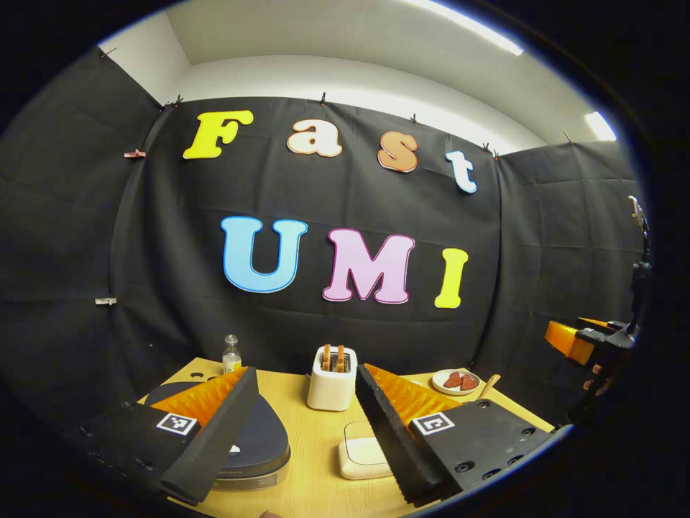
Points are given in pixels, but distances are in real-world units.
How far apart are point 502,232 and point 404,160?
0.669m

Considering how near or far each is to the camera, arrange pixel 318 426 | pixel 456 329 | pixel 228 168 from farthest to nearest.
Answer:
1. pixel 456 329
2. pixel 228 168
3. pixel 318 426

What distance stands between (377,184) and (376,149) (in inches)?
8.45

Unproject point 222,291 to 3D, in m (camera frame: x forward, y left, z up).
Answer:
(0.780, 0.465, -0.143)

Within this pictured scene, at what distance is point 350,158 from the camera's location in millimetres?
918

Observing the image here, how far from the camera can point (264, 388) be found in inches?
23.66

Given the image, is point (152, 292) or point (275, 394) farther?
point (152, 292)

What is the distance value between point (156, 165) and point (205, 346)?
944 mm

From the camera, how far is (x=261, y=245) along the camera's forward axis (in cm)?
83.5

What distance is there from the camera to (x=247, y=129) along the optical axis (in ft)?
2.730

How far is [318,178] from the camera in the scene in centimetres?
90.2

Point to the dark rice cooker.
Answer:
(260, 450)

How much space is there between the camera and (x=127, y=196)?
63.2 centimetres

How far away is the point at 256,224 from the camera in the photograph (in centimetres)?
83.5

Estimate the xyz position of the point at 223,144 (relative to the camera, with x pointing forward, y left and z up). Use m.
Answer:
(0.800, 0.516, 0.589)

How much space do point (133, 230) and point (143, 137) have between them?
0.577 metres

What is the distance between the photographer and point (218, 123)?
79.1cm

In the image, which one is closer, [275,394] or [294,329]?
[275,394]
